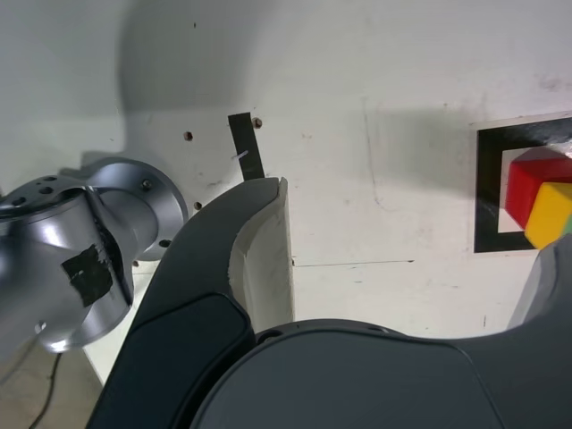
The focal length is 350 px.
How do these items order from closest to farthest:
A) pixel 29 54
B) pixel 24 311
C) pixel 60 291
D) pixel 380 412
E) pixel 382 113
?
pixel 380 412 → pixel 24 311 → pixel 60 291 → pixel 382 113 → pixel 29 54

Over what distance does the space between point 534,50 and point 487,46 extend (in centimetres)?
3.0

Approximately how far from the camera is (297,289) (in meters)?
0.355

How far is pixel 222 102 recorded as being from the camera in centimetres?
28.9

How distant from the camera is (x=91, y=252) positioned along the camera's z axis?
0.252 meters

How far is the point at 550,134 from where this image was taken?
0.829ft

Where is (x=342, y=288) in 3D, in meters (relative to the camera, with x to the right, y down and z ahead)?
(0.058, 0.072, 0.344)

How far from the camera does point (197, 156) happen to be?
12.39 inches

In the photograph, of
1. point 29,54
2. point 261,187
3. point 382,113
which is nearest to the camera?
point 261,187

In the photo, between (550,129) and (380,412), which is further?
(550,129)

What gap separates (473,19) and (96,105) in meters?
0.308

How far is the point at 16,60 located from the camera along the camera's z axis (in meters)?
0.307

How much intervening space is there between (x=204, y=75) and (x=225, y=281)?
249 mm

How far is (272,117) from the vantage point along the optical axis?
287 mm

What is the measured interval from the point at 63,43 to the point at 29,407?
2024mm

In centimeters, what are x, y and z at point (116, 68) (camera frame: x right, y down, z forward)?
(-14.1, -12.4, 29.3)

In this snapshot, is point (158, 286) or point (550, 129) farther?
point (550, 129)

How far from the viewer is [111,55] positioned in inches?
11.41

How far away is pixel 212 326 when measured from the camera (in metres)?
0.067

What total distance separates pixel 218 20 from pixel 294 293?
25.5 cm

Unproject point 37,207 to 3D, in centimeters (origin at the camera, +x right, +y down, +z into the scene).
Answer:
(-16.3, -0.5, 22.9)

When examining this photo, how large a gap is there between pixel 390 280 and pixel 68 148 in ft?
1.098

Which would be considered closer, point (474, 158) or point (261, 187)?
point (261, 187)
